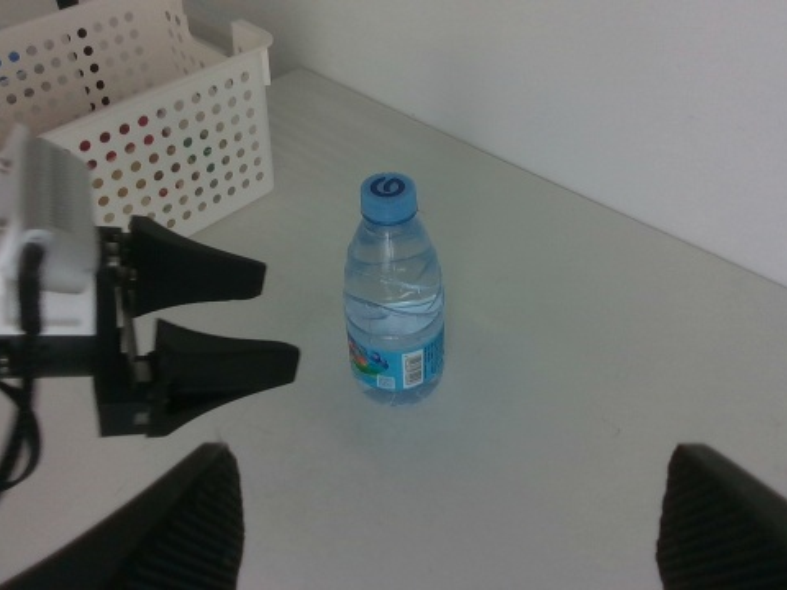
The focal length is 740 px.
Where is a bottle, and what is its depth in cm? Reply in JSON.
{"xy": [392, 271], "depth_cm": 43.2}
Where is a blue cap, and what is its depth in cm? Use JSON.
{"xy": [389, 187], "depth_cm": 42.2}
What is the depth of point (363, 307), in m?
0.449
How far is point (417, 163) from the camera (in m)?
0.730
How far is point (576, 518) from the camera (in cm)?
45.0
